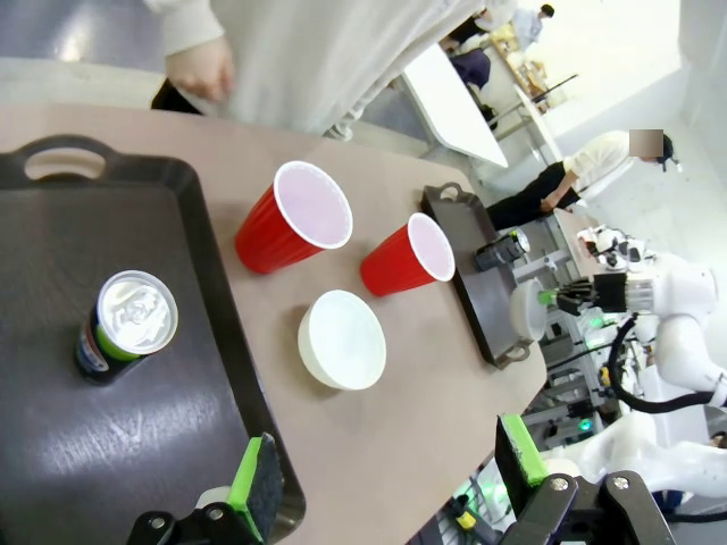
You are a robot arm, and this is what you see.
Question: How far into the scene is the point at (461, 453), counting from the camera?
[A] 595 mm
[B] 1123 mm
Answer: [A]

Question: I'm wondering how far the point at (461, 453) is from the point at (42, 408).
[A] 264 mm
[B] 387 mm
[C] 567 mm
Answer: [C]

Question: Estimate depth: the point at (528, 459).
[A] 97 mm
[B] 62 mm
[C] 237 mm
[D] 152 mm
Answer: [A]

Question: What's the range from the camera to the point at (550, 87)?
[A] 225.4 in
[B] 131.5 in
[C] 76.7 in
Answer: [B]

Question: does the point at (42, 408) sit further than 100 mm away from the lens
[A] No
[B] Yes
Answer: [B]

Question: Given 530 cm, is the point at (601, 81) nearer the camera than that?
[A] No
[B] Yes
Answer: [B]

